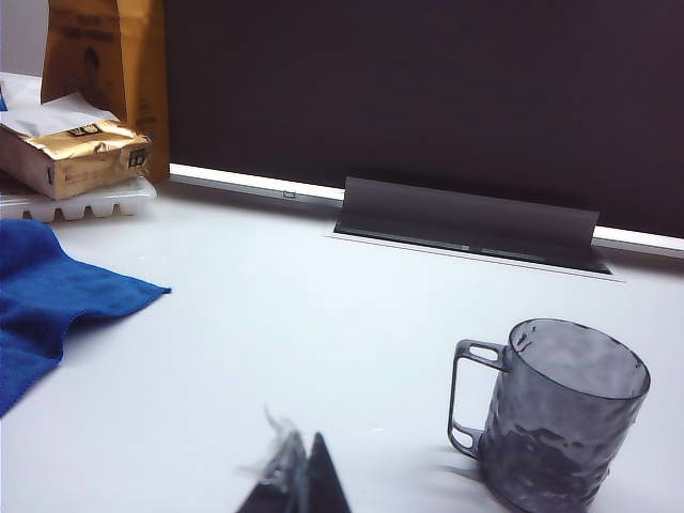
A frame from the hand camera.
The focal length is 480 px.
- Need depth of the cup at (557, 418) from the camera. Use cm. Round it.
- 26 centimetres
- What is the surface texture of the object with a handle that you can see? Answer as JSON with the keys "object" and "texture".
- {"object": "mug", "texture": "rippled"}
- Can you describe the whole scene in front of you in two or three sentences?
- I'm looking across a white tabletop with a translucent grey mug on the right and a blue cloth on the left. Behind the cloth are a gold-wrapped package resting on a white plastic tray and a tall orange-brown bag. A large dark panel fills the background, and the dark tip of what looks like my gripper shows at the bottom edge.
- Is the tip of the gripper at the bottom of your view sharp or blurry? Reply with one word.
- Blurry
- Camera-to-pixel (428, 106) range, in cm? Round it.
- 69 centimetres
